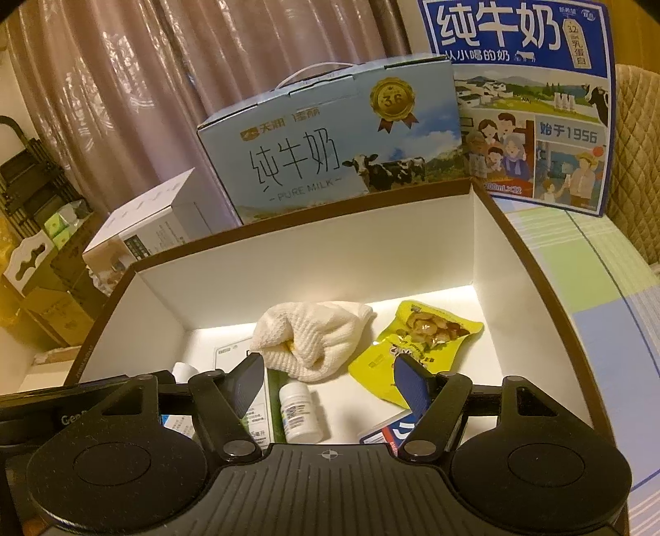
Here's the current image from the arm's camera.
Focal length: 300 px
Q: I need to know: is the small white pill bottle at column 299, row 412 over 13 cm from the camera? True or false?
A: true
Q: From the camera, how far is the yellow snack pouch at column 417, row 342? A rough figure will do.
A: about 24 cm
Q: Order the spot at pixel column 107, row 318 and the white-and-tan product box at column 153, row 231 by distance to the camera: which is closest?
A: the spot at pixel column 107, row 318
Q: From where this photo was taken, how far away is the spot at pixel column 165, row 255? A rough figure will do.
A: about 27 cm
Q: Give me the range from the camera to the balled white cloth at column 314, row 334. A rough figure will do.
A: about 24 cm
